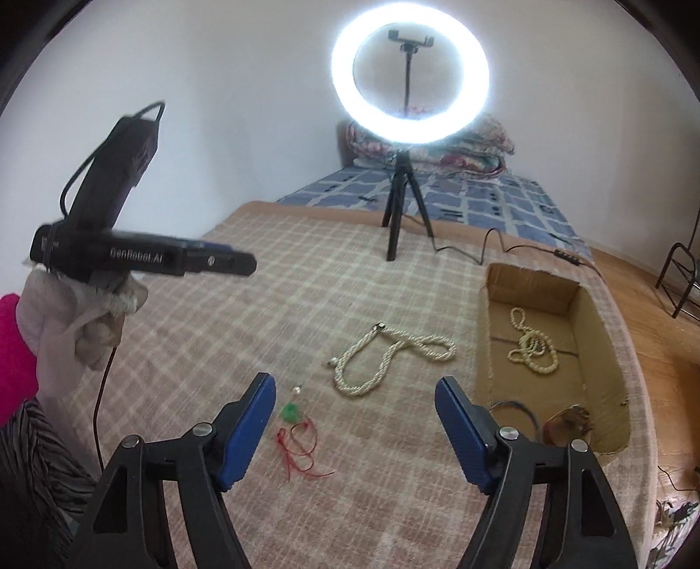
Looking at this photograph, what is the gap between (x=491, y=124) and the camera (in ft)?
2.626

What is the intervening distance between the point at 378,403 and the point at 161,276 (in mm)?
509

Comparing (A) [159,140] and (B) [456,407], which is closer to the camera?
(B) [456,407]

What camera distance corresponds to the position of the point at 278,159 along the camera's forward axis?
2.652 ft

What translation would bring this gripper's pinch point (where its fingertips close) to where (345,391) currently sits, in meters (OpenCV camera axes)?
(-0.008, 0.054, 0.143)

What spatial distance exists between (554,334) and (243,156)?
2.800 ft

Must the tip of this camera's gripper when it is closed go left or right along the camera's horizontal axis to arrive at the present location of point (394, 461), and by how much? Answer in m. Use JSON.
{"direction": "right", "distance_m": 0.037}

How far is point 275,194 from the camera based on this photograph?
854 mm

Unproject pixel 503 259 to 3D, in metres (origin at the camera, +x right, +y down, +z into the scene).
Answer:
(0.296, -0.088, 0.463)

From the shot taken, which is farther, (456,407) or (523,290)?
(523,290)

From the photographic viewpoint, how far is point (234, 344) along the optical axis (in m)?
0.331

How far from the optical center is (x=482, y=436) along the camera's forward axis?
69mm

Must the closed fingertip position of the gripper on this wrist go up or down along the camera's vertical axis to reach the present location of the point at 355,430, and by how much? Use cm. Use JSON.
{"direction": "down", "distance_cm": 8.4}

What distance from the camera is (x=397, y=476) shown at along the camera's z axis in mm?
201

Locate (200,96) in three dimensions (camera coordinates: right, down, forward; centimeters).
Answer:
(-38.0, -52.1, 43.9)

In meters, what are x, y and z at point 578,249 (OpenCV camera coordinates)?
(0.626, -0.154, 0.541)

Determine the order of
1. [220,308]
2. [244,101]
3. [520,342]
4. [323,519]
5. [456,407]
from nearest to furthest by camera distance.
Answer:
[456,407]
[323,519]
[520,342]
[220,308]
[244,101]

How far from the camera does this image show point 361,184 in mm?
934

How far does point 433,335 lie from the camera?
0.329 m

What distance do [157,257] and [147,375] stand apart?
0.892 ft

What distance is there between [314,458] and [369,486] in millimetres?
57

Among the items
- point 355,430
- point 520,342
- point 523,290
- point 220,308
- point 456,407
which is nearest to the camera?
point 456,407

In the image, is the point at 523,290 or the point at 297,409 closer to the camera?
the point at 297,409

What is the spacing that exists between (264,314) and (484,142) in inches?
42.11

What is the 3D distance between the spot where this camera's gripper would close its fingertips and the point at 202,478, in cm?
8.8

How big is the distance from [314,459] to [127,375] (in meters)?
0.306

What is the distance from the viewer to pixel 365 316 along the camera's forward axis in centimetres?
36.3
